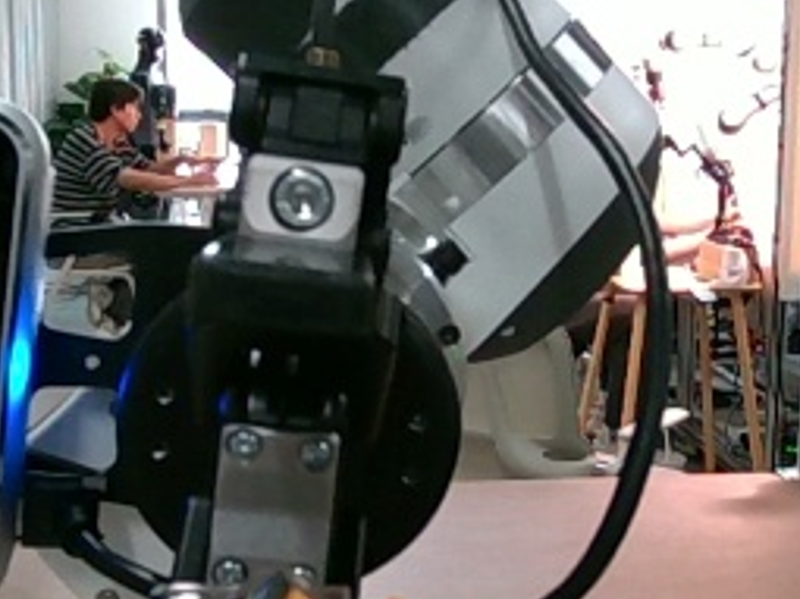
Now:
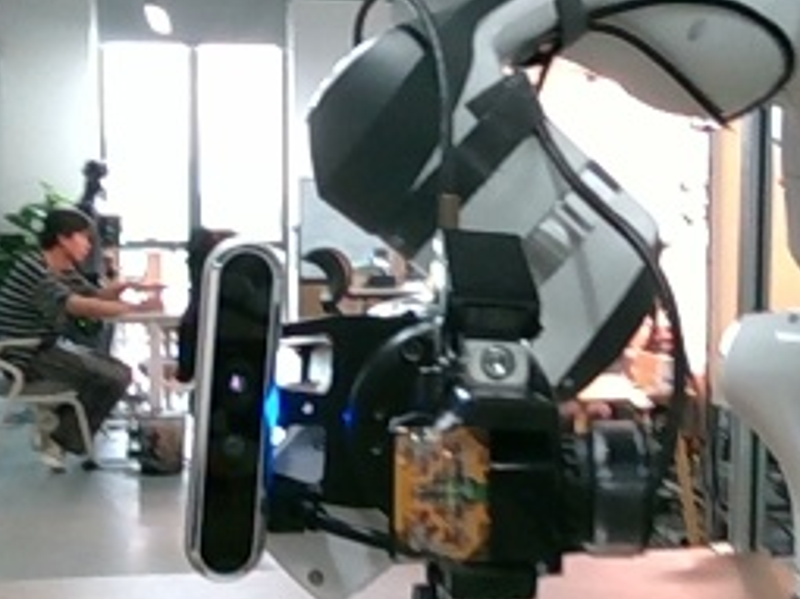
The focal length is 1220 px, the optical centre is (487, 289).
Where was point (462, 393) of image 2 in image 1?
moved
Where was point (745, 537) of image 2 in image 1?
out of view
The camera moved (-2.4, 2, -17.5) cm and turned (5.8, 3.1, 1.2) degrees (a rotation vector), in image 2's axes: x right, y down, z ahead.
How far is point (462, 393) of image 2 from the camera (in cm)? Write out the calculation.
Same point in image 1: it moved, so can't triangulate
Depth: about 37.8 cm
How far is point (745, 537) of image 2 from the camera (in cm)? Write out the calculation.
Same point in image 1: out of view, so can't triangulate
Depth: about 171.7 cm
